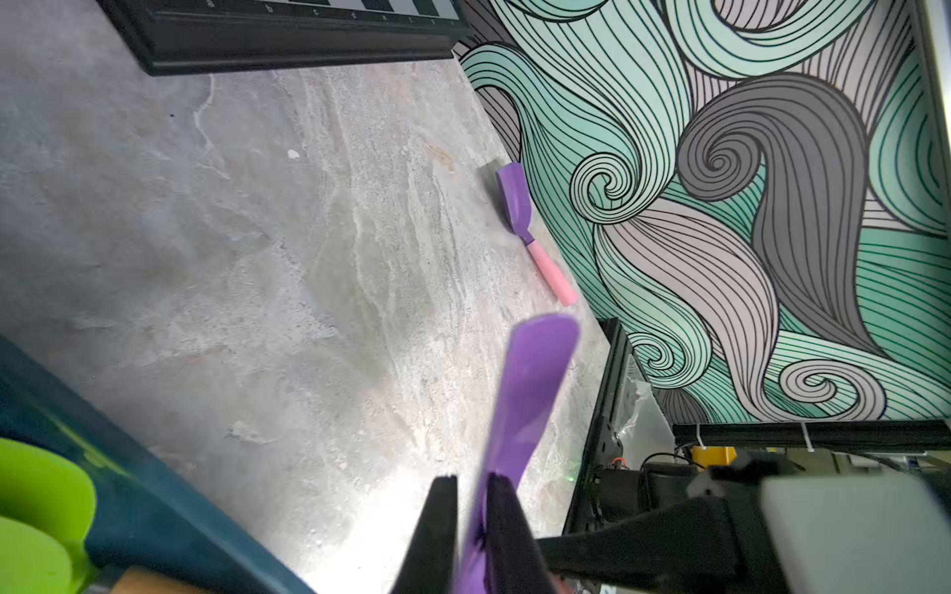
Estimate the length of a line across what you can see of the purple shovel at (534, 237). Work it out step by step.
Real size ≈ 19.7 cm
Edge pixels: (504, 166), (563, 305)
Size in the image = √((563 - 504)² + (305 - 166)²) = 151 px
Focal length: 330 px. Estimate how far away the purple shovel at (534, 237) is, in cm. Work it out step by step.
Depth = focal length · real size / size in the image = 330 · 19.7 / 151 = 43.1 cm
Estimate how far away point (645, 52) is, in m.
0.43
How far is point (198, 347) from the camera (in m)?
0.19
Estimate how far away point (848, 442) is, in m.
0.53
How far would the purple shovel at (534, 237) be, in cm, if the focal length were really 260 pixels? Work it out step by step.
Depth = focal length · real size / size in the image = 260 · 19.7 / 151 = 33.9 cm
